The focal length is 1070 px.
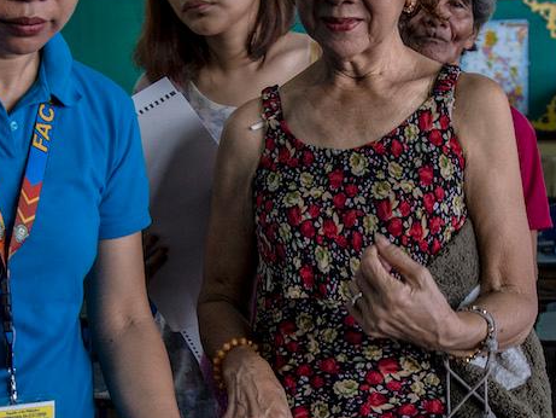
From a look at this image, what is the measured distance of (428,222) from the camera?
5.11 ft

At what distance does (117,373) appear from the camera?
57.5 inches

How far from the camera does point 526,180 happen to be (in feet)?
5.93

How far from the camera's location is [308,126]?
165 centimetres

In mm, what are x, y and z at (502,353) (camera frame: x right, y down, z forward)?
(326, 210, 1574)

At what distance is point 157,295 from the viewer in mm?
2090

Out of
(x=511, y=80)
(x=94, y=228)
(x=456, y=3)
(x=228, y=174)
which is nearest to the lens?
(x=94, y=228)

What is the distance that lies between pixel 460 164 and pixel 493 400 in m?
0.34

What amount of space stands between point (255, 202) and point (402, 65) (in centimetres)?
31

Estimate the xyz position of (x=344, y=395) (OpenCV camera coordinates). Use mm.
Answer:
(96, 272, 1567)

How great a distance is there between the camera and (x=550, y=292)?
20.5 ft

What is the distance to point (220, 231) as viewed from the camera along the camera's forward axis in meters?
1.71

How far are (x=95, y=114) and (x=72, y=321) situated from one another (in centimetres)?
28

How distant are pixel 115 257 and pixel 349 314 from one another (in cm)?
35

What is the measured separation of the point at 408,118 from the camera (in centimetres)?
159

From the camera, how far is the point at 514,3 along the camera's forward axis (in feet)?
28.5

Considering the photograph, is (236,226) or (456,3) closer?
(236,226)

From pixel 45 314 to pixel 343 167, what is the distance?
1.62 feet

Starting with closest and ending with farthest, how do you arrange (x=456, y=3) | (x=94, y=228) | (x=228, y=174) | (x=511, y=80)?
1. (x=94, y=228)
2. (x=228, y=174)
3. (x=456, y=3)
4. (x=511, y=80)

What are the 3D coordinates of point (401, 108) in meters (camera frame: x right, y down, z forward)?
(0.18, -0.15, 1.61)

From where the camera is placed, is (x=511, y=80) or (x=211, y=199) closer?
(x=211, y=199)

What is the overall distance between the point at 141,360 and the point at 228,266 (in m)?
0.31

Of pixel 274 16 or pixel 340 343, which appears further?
pixel 274 16
